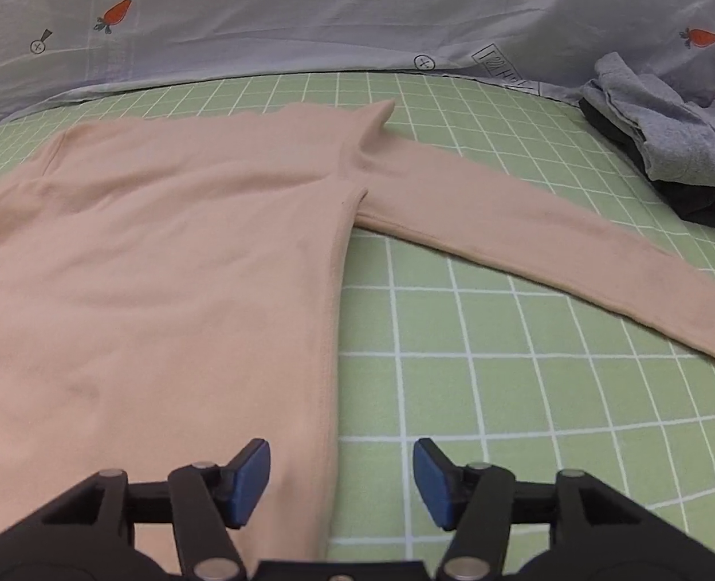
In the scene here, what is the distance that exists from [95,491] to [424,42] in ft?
2.002

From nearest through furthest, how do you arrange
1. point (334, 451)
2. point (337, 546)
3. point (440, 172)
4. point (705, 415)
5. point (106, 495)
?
point (106, 495) → point (337, 546) → point (334, 451) → point (705, 415) → point (440, 172)

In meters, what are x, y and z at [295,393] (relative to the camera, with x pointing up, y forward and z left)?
(-0.047, 0.192, 0.029)

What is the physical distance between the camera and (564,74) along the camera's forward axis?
51.3 cm

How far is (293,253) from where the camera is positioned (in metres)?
0.258

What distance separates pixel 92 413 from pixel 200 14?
1.815 feet

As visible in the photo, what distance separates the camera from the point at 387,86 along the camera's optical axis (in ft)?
1.609

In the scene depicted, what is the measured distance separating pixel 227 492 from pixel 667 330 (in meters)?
0.283

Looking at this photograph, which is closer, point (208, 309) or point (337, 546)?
point (337, 546)

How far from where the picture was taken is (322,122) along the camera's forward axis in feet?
1.280

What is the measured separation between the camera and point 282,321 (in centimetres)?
22.3

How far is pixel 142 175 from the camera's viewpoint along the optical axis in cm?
32.2

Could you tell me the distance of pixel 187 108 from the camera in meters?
0.443

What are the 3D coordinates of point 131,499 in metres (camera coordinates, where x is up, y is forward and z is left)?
(-0.045, 0.077, 0.051)

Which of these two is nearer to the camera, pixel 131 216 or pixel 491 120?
pixel 131 216

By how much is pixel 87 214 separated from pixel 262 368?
214 millimetres

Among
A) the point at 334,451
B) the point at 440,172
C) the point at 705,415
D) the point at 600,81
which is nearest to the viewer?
the point at 334,451

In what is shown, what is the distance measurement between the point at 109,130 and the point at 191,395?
0.364m

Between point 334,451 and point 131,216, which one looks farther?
point 131,216

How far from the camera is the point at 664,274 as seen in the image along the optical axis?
279 millimetres

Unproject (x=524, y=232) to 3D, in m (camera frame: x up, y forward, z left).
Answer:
(0.044, 0.295, -0.121)

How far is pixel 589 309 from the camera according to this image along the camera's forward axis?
247mm

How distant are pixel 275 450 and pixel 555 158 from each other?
0.382 m
